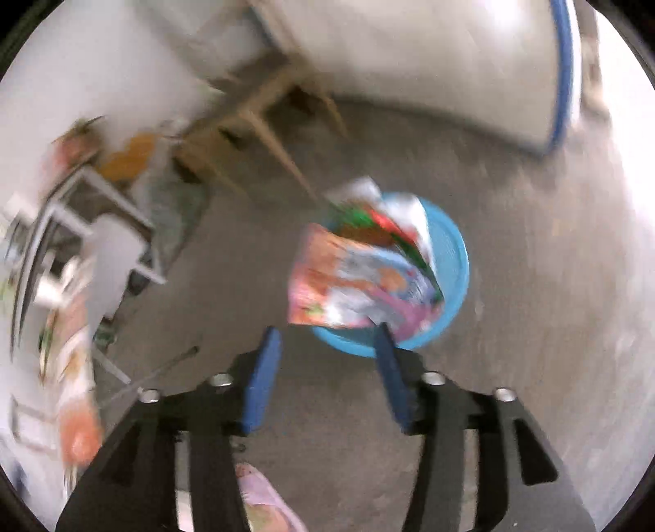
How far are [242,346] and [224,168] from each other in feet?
3.539

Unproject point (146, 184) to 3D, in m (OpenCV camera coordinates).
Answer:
(-1.158, -0.562, 1.265)

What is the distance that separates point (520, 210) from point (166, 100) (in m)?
2.276

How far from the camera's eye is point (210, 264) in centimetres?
91.1

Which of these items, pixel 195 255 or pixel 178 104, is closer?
pixel 195 255

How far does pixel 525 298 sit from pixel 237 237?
91.9 cm

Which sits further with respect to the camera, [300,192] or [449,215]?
[300,192]

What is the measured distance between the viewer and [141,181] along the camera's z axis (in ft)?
4.122

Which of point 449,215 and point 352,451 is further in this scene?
point 449,215

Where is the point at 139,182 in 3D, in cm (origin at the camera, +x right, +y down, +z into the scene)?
(-121.8, -58.1, 125.6)

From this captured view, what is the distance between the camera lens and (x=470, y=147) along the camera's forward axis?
0.628 m

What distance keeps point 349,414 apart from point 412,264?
343 millimetres

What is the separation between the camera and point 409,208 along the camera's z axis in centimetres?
33.7

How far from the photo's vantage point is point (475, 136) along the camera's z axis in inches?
25.08

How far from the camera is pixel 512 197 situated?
1.643 feet

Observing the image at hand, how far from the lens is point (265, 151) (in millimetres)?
1159

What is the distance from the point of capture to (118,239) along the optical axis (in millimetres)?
533

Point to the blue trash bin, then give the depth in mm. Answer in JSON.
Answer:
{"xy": [455, 262], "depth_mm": 321}
